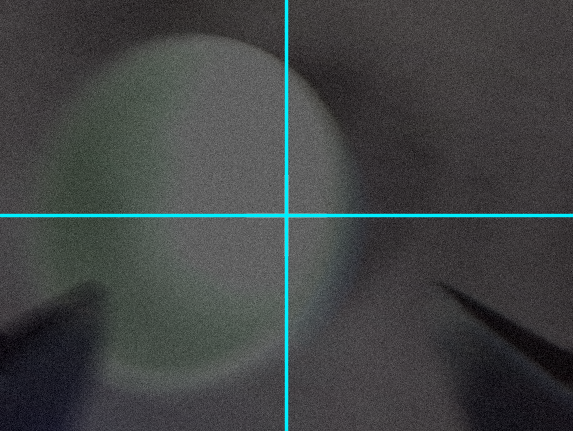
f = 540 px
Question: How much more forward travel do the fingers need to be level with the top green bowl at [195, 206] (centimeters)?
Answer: 15.7

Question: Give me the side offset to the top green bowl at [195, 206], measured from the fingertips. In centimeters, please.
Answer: left by 4.1

